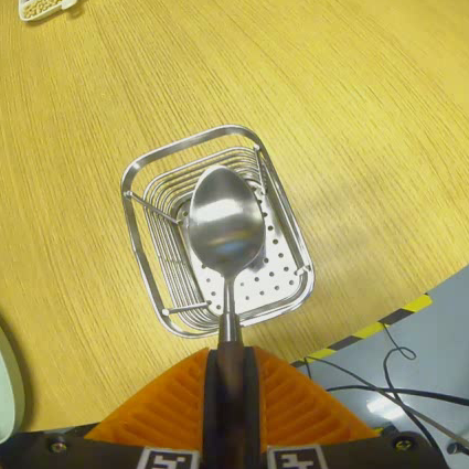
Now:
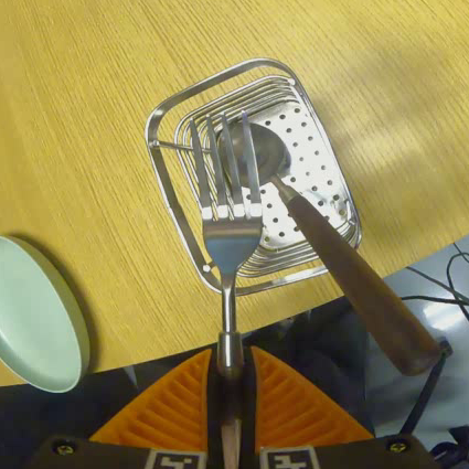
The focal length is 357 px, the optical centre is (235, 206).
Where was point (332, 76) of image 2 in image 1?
[287, 160]
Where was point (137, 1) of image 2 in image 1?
[118, 75]
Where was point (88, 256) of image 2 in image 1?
[34, 315]
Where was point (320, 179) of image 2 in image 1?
[272, 252]
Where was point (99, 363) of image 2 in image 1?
[33, 423]
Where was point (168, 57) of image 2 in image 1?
[139, 132]
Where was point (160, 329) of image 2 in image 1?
[103, 392]
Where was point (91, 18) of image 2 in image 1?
[72, 84]
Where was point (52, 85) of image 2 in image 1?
[23, 143]
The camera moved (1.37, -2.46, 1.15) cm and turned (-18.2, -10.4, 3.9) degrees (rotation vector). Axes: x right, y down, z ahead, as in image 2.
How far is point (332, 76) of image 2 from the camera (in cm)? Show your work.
Match in image 1: (287, 160)
Lens distortion: too large to triangulate
Depth by eye ≈ 22.3 cm
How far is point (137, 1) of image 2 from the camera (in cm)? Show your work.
Match in image 1: (118, 75)
Lens distortion: too large to triangulate
Depth by eye ≈ 26.7 cm
